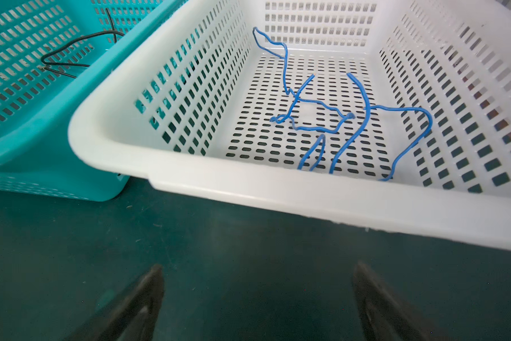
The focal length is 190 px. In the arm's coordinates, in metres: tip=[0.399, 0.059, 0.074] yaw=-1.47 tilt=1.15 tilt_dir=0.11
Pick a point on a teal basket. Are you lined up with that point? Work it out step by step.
Teal basket: at (60, 175)
Going straight down, the gripper lands at: (258, 292)
Gap right in the image ≈ -0.137 m
Gap up in the image ≈ 0.060 m
Image right, in the arm's axes = (cos(yaw), sin(yaw)) = (cos(-1.47), sin(-1.47)) = (0.101, -0.995)
Image up, in the arm's axes = (-sin(yaw), cos(yaw)) = (0.995, 0.101)
Move = gap right × image right + gap up × image up = -0.137 × (0.101, -0.995) + 0.060 × (0.995, 0.101) = (0.046, 0.142) m
New position = tip + move = (0.399, 0.059) + (0.046, 0.142) = (0.445, 0.201) m
Length of the move = √(0.046² + 0.142²) = 0.149 m
Lined up (within 0.02 m)? 0.149 ≥ 0.02, so no
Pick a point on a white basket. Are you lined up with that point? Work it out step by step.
White basket: at (433, 54)
Going straight down, the gripper lands at: (258, 292)
Gap right in the image ≈ 0.180 m
Gap up in the image ≈ 0.181 m
Image right, in the arm's axes = (cos(yaw), sin(yaw)) = (cos(-1.47), sin(-1.47)) = (0.101, -0.995)
Image up, in the arm's axes = (-sin(yaw), cos(yaw)) = (0.995, 0.101)
Move = gap right × image right + gap up × image up = 0.180 × (0.101, -0.995) + 0.181 × (0.995, 0.101) = (0.198, -0.161) m
New position = tip + move = (0.399, 0.059) + (0.198, -0.161) = (0.597, -0.102) m
Length of the move = √(0.198² + (-0.161)²) = 0.255 m
Lined up (within 0.02 m)? 0.255 ≥ 0.02, so no
